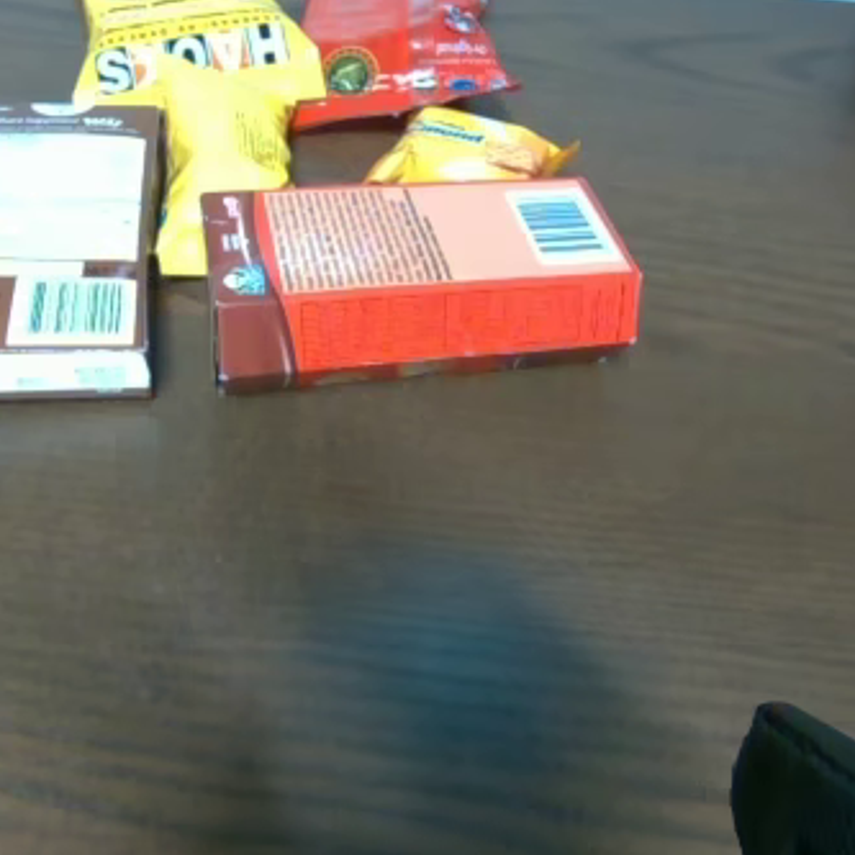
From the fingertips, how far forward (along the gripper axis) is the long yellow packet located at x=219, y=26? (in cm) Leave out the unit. 35.8
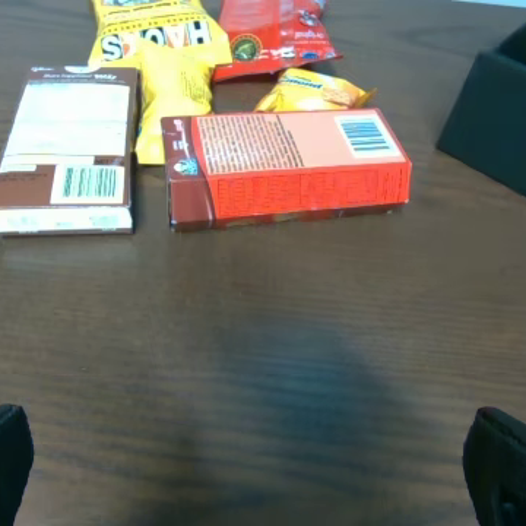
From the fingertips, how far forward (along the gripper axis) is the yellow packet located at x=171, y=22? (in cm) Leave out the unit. 35.8
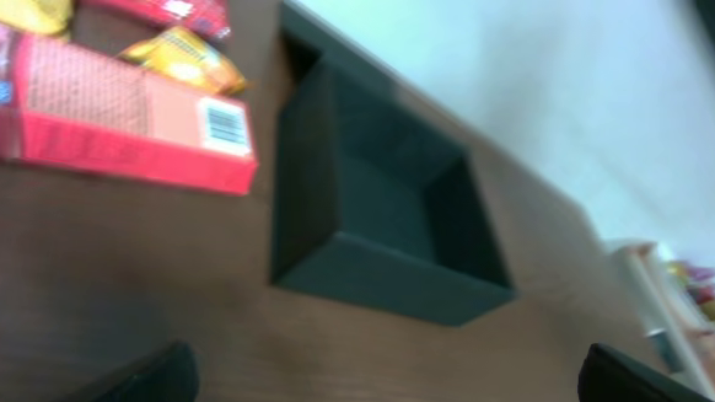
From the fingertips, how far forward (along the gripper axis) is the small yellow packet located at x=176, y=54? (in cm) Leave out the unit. 24.3
